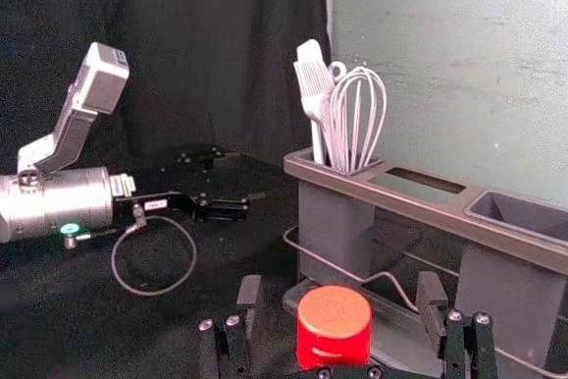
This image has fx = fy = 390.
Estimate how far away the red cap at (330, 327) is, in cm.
14.6
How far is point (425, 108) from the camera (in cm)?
84.9
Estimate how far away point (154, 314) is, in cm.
38.2
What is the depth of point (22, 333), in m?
0.367
